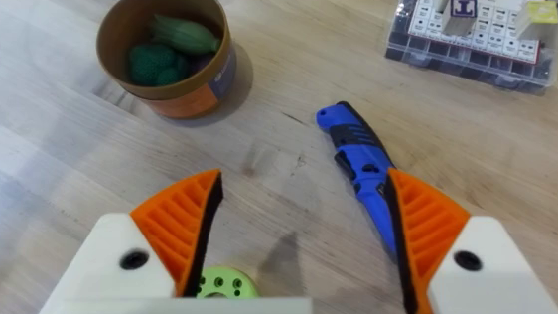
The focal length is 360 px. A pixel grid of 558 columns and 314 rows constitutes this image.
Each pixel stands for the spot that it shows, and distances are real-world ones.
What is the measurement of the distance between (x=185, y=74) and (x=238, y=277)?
9.13 inches

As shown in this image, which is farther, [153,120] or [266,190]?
[153,120]

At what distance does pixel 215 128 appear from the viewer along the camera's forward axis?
44.6cm

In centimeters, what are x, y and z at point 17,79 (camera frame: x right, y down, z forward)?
(-35.0, -10.3, 49.9)

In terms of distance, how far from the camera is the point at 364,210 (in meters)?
0.396

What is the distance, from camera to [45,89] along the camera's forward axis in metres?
0.490

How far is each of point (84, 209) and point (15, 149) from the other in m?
0.130

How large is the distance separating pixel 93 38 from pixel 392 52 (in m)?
0.403

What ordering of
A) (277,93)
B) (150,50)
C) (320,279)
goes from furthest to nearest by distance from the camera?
(277,93), (150,50), (320,279)

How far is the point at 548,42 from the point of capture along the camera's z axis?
401 mm

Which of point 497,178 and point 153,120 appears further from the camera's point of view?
point 153,120

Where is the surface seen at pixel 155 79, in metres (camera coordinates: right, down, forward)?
(-0.137, -0.085, 0.408)

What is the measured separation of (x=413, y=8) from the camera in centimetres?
43.7

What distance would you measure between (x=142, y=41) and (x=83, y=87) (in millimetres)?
123

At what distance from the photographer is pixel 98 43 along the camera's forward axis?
37.3 centimetres

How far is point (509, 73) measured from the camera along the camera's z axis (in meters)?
0.401

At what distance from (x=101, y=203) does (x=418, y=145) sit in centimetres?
37.3

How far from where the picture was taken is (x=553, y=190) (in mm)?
382

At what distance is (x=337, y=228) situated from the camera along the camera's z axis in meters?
0.392

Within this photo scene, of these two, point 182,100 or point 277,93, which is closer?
point 182,100

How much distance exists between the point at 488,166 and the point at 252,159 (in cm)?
26.6

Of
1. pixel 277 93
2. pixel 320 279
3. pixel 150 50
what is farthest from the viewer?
pixel 277 93

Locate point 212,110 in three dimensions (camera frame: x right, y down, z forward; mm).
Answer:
(-80, -56, 447)
